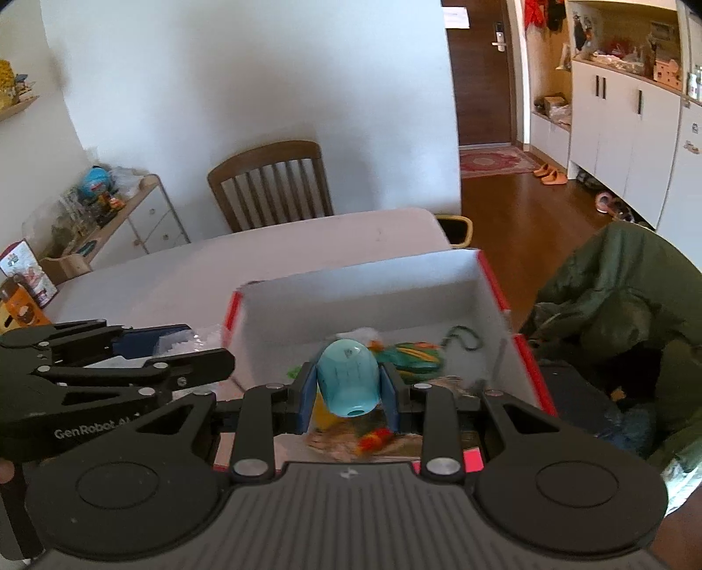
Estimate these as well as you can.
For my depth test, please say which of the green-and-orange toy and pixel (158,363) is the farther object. green-and-orange toy
